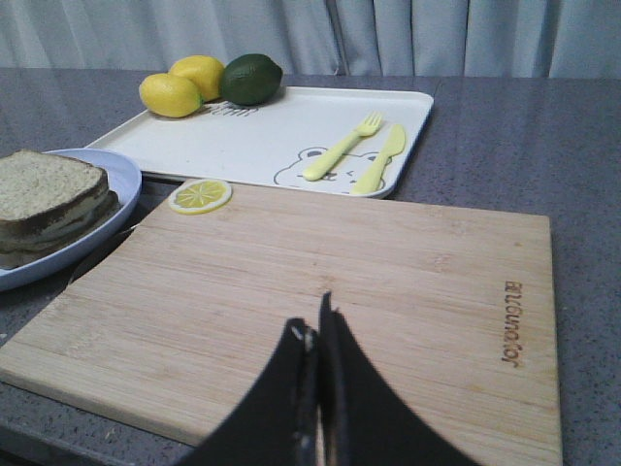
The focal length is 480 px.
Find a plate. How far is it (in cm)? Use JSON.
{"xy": [262, 146], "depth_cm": 56.2}
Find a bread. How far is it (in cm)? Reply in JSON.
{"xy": [56, 198], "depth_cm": 39.2}
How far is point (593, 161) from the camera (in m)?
0.469
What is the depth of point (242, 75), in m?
0.634
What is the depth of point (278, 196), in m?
0.434
